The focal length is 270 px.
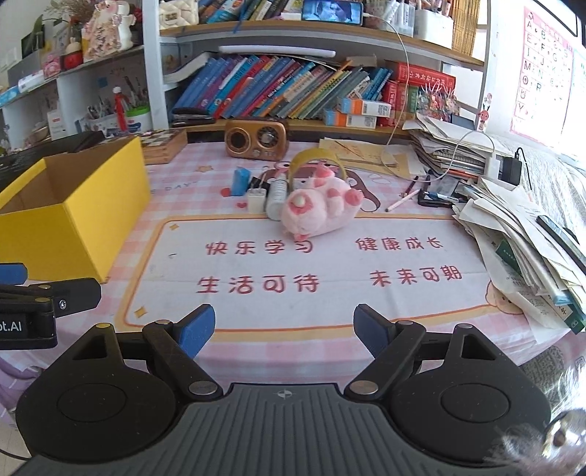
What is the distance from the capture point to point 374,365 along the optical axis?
2.51 inches

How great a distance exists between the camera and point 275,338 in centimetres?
24.1

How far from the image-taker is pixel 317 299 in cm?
27.8

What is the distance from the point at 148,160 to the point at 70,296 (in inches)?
20.79

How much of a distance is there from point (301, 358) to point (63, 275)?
0.30 m

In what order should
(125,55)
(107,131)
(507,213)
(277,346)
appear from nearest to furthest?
(277,346), (507,213), (125,55), (107,131)

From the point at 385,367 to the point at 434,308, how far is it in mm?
249

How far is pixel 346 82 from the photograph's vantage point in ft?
2.12

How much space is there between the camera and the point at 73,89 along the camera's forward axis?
627 millimetres

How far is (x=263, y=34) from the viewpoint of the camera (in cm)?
58.5

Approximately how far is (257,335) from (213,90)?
2.227ft

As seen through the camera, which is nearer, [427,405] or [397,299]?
[427,405]

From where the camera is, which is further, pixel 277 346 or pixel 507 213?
pixel 507 213

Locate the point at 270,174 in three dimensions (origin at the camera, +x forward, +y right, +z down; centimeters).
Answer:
(50.7, -2.2, -13.0)

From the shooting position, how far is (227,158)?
1.873ft

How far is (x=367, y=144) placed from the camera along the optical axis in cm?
64.2

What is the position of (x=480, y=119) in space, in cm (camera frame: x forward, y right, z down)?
(58.6, 58.1, -36.4)

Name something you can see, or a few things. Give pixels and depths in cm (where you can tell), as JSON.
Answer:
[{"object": "brown retro radio", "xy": [255, 138], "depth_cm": 53.0}, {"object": "white charger plug", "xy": [256, 200], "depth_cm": 38.9}, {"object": "blue block", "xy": [240, 181], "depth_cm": 42.6}, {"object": "open yellow cardboard box", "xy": [73, 216], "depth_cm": 22.1}, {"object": "yellow tape roll", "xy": [317, 157], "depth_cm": 38.0}, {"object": "white tube", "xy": [277, 200]}]
